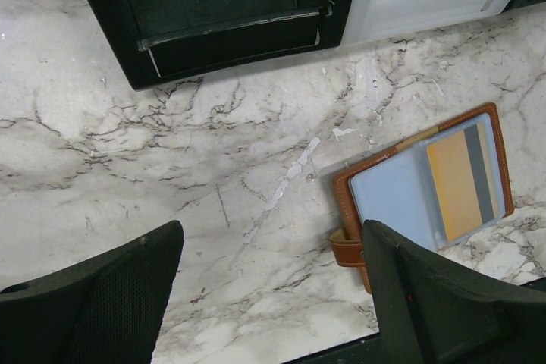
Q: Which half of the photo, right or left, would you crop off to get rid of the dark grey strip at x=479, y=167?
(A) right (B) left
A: A
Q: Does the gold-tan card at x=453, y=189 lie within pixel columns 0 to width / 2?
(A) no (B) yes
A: A
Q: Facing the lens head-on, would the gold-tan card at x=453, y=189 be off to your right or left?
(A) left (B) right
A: A
